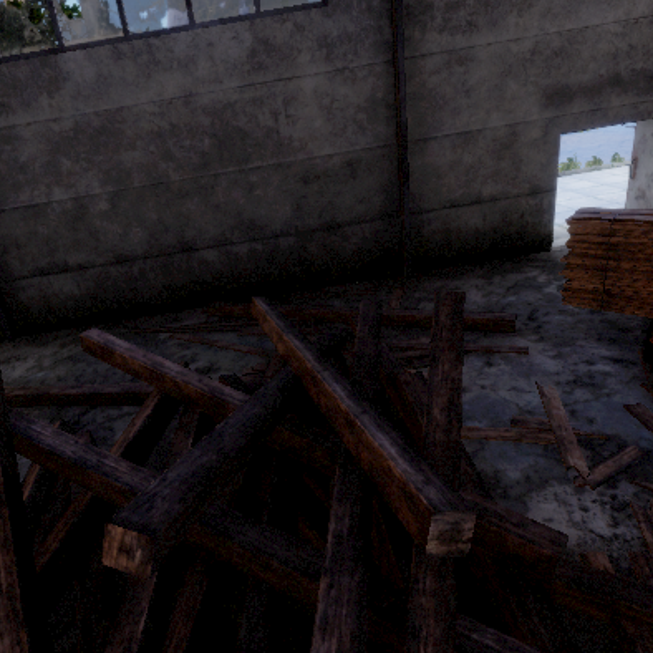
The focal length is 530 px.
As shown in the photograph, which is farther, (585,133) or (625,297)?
(585,133)

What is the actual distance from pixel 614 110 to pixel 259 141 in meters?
6.40

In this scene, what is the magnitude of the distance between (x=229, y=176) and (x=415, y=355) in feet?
15.8

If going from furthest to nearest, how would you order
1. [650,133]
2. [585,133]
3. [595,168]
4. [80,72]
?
[585,133]
[595,168]
[650,133]
[80,72]

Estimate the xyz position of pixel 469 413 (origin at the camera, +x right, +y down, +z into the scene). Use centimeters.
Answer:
(161, 102, 635)

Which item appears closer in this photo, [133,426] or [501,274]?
[133,426]

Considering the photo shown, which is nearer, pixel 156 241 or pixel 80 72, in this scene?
pixel 80 72

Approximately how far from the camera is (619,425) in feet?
19.5

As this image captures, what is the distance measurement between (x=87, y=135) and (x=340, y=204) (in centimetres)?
473

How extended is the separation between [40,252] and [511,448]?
28.6 feet

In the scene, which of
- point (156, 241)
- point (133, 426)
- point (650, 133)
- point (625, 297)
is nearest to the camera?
point (133, 426)

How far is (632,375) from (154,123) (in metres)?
8.13

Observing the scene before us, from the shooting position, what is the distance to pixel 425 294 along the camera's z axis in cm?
989

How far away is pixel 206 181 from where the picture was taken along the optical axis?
9.62m

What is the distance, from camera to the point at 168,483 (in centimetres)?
271

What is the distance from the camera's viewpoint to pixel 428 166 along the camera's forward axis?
1021cm

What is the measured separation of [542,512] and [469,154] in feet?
23.7

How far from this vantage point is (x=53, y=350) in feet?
30.5

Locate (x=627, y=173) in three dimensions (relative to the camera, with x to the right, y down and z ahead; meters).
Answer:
(8.85, -4.55, 17.34)

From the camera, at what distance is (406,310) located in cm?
871

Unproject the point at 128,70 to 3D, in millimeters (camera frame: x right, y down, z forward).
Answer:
(-3366, -4307, 8720)

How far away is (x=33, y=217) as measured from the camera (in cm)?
931

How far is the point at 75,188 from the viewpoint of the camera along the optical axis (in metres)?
9.25
